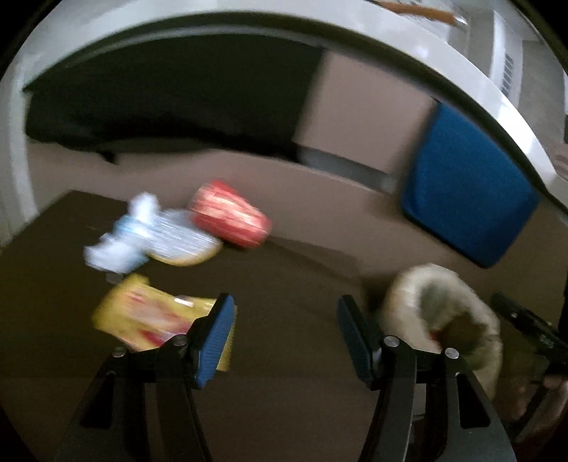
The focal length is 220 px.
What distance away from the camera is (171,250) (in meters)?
0.231

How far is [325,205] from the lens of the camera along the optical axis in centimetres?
29.5

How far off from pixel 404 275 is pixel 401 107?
0.227 meters

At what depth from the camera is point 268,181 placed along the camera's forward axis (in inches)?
11.11

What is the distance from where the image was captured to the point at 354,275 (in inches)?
11.41

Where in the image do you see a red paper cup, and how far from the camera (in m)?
(230, 218), 0.247 m

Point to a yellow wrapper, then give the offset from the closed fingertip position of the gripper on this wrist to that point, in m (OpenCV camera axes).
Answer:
(149,315), offset (-0.116, 0.030, 0.024)

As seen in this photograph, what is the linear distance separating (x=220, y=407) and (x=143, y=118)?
32.8cm

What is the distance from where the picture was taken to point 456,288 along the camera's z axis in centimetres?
29.2

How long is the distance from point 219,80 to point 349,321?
26.2 centimetres

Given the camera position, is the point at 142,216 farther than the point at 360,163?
No

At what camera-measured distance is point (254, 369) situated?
0.516 ft

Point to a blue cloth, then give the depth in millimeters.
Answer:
(464, 192), 247 millimeters

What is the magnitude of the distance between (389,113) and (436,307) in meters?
0.328

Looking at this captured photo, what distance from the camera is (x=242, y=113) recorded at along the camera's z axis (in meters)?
0.218

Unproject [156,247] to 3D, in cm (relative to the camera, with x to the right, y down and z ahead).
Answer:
(-15.2, 0.9, 22.7)

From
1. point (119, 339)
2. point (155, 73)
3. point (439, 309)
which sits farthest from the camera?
point (439, 309)

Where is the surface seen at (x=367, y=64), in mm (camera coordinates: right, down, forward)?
(98, -207, 182)

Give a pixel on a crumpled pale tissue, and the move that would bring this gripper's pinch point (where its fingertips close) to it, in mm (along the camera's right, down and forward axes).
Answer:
[121, 238], offset (-173, -36, 54)

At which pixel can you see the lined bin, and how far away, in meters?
(443, 309), 0.307 meters

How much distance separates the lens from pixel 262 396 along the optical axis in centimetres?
13.9

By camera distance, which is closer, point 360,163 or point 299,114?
point 299,114

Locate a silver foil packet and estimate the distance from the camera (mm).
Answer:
(184, 240), 249 mm
